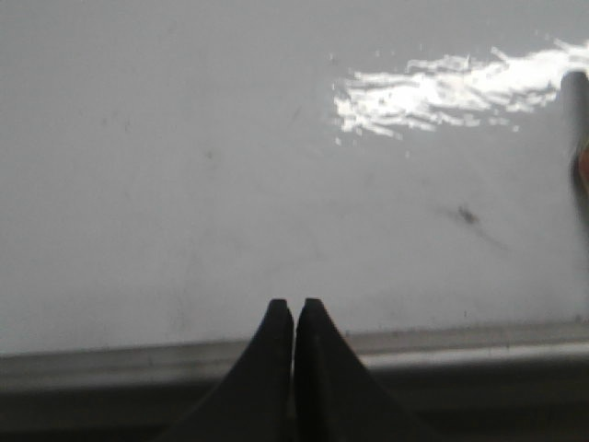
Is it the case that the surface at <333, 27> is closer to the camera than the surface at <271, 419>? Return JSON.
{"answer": false}

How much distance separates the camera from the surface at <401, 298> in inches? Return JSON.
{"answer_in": 8.7}

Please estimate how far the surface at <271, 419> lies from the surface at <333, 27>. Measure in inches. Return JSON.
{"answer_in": 9.6}

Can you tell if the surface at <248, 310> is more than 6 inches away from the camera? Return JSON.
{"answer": true}

